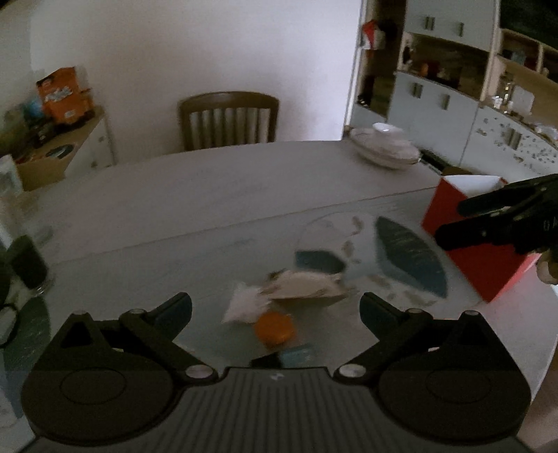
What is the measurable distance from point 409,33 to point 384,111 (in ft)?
3.222

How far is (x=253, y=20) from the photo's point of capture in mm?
898

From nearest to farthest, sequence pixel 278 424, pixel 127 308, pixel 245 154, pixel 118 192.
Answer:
pixel 278 424
pixel 127 308
pixel 118 192
pixel 245 154

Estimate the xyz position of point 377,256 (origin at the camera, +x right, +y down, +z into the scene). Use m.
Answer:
(0.154, 0.038, 0.377)

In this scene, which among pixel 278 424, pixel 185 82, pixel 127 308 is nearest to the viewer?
pixel 278 424

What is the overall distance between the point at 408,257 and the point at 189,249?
33.5 centimetres

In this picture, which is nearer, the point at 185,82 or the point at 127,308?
the point at 127,308

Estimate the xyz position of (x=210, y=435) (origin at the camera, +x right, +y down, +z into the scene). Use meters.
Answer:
(-0.013, 0.039, 0.038)

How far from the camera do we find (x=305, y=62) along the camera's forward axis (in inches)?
44.35

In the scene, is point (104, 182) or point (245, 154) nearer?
point (104, 182)

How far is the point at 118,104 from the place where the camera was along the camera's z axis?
91.8 cm

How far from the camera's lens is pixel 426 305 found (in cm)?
30.8

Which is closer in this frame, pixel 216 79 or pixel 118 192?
pixel 118 192

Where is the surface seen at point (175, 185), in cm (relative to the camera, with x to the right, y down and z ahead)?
(-19.9, -9.1, 48.6)

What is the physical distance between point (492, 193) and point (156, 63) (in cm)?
122.7

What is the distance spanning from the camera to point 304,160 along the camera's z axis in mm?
605

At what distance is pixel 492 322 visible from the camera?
0.912 ft

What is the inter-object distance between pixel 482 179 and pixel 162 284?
63.5 cm

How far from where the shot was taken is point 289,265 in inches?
13.94

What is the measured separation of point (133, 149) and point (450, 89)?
2.439 metres

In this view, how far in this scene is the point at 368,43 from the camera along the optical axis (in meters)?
2.329

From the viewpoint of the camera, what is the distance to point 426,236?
424 mm

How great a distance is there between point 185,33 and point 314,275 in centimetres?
115.1
